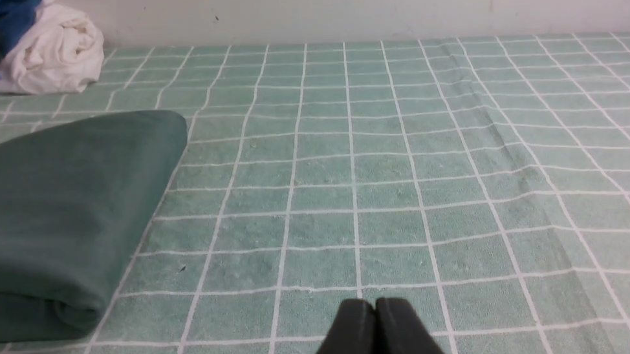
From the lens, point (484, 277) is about 34.8 cm away.
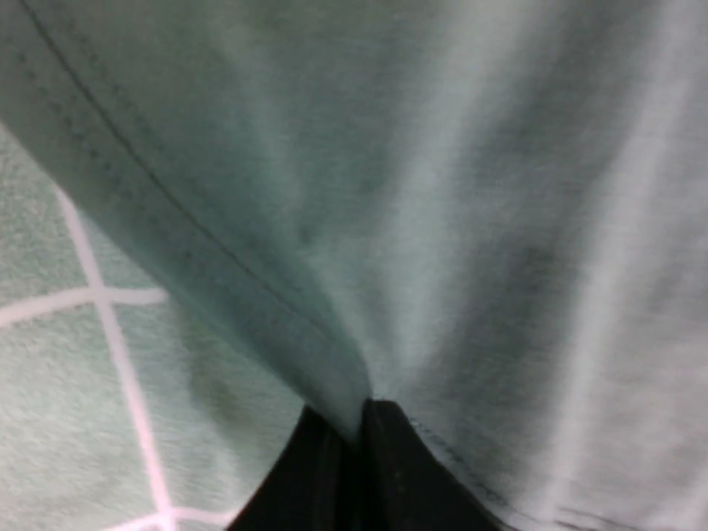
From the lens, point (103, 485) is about 11.8 cm away.
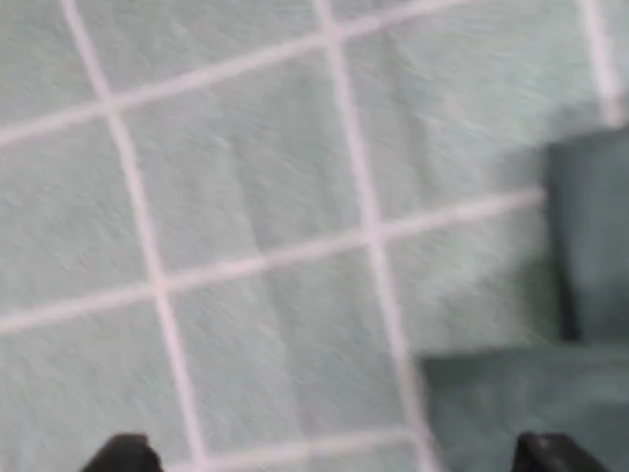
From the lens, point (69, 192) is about 21.1 cm away.
